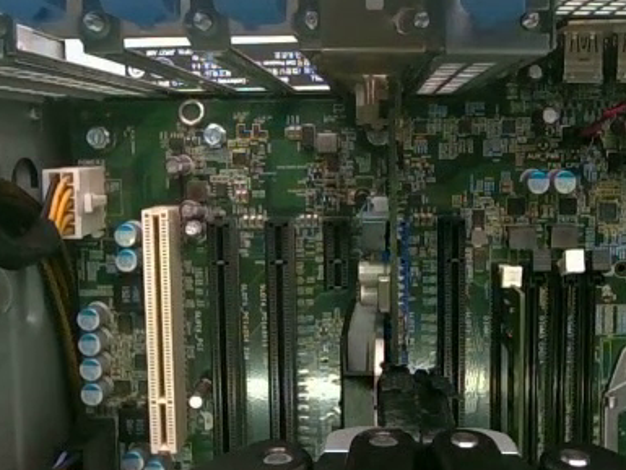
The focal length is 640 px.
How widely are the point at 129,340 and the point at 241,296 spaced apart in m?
0.044

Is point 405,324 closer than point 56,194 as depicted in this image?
No

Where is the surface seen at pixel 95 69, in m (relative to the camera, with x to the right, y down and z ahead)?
(-0.052, -0.040, 0.157)

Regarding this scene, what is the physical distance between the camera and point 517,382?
232 millimetres

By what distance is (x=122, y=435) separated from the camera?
246 millimetres

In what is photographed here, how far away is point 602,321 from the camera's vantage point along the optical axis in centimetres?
22.7

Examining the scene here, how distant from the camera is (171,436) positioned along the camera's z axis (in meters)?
0.234

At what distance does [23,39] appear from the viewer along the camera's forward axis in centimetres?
12.5

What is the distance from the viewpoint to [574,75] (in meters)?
0.203

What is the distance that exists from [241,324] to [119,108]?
8.9 cm

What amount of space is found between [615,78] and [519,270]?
0.239 ft

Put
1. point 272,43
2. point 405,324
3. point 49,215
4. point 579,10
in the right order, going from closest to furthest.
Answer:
1. point 272,43
2. point 579,10
3. point 49,215
4. point 405,324

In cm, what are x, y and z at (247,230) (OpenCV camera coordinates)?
(-2.3, -0.2, 23.5)

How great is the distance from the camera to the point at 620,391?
229 mm

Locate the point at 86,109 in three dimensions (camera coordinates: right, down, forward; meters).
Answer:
(-0.080, -0.045, 0.234)

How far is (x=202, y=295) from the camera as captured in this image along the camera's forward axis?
24.0cm

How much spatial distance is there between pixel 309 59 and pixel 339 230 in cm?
10.6

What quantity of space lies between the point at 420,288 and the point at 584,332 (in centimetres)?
6.2

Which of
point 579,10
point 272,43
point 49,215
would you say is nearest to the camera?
point 272,43

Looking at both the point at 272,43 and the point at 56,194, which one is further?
the point at 56,194

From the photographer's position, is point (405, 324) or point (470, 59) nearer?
point (470, 59)

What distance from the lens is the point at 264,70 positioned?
16.2cm

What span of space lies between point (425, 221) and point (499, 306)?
0.041 m
